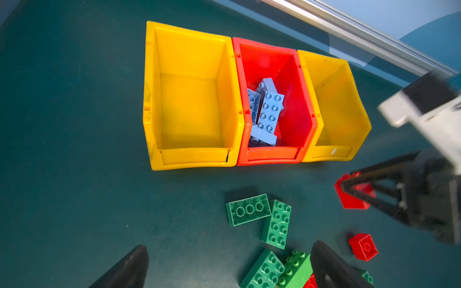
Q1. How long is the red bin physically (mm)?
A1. 183 mm

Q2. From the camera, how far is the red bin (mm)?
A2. 281 mm

